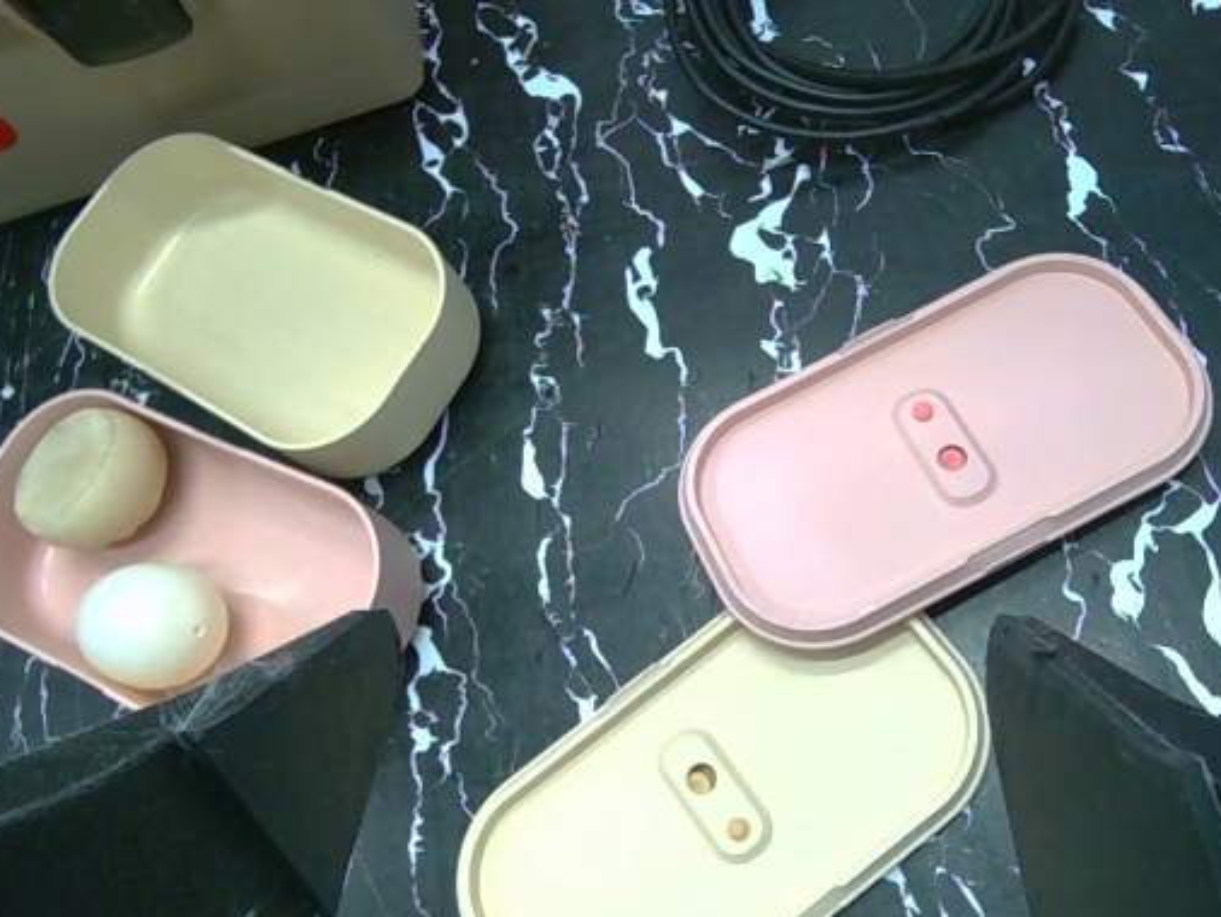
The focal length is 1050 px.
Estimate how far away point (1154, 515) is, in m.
0.360
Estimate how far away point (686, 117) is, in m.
0.454
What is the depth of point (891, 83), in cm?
41.5
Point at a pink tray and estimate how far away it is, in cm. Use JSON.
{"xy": [305, 561], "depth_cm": 41.6}
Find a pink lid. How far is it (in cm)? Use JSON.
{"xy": [995, 418], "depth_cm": 37.6}
